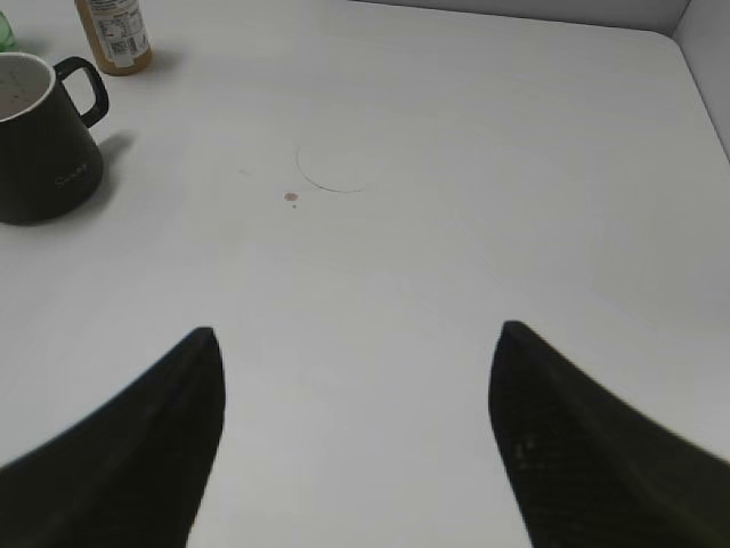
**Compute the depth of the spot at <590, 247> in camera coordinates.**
41.7 cm

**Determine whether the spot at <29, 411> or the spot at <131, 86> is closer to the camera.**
the spot at <29, 411>

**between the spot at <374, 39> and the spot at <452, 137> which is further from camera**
the spot at <374, 39>

